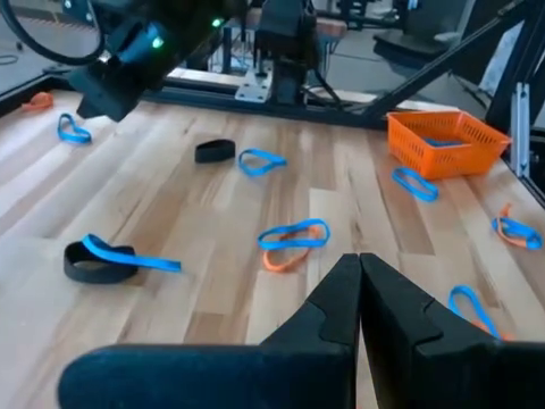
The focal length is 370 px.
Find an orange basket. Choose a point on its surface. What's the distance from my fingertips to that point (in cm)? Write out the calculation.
Where the fingertips would meet: pixel (362, 271), depth ≈ 11.0 cm
Orange basket: pixel (466, 158), depth ≈ 50.1 cm
Ahead = object depth - fingertip depth = 50.1 - 11.0 = 39.1 cm
Right of the fingertips ≈ 17.8 cm
Down from the fingertips ≈ -8.6 cm
Distance = sqrt(ahead^2 + right^2 + down^2) = sqrt(39.1^2 + 17.8^2 + (-8.6)^2) = 43.8 cm
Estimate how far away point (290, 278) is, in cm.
32.3
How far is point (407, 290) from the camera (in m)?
0.079
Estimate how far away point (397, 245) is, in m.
0.380
